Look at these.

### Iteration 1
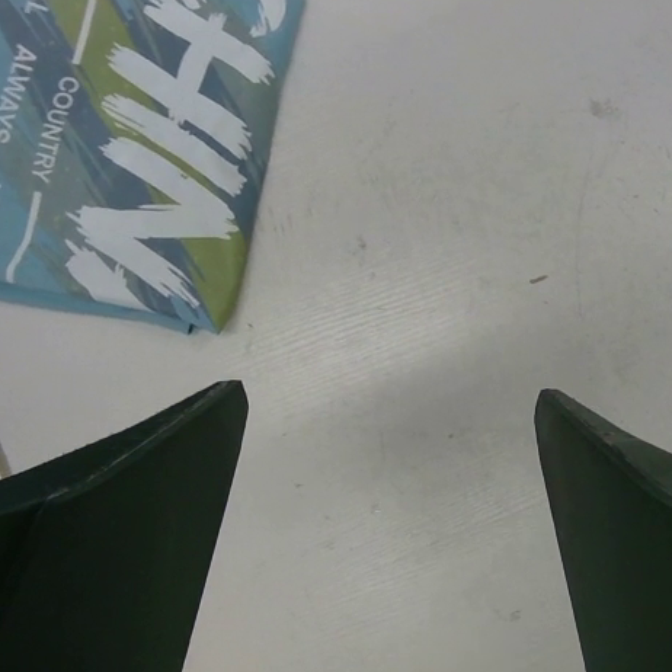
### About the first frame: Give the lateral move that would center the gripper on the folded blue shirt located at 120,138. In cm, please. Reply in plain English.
19.3 cm to the left to line up with the folded blue shirt located at 120,138.


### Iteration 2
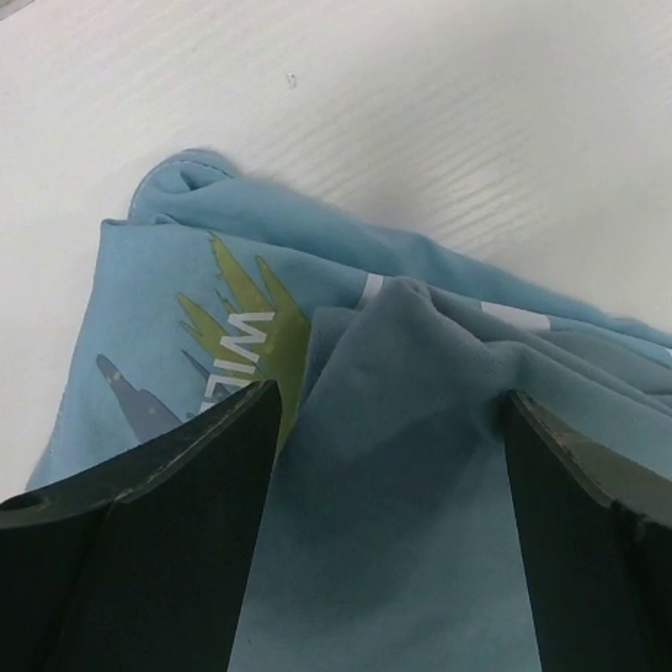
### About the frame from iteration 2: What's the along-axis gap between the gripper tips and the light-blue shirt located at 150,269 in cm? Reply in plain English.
About 4.2 cm.

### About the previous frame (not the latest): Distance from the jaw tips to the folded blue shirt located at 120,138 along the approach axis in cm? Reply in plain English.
That'd be 26.0 cm.

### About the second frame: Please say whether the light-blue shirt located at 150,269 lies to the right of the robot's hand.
No.

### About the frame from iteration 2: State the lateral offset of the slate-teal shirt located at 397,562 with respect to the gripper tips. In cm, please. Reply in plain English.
Roughly 0.3 cm to the right.

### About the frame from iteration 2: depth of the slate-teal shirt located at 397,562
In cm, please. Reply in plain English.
The camera is 15.9 cm from the slate-teal shirt located at 397,562.

